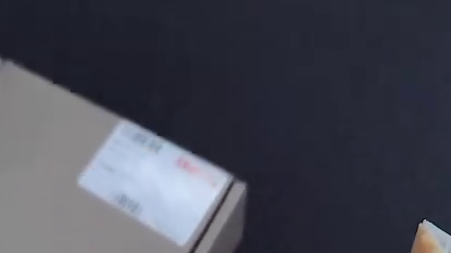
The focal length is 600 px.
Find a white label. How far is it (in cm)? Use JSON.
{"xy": [149, 178], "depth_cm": 31.5}
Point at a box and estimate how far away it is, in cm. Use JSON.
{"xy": [103, 230], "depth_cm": 30.4}
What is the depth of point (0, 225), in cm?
31.0
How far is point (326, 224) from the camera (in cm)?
39.5
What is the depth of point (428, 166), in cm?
40.5
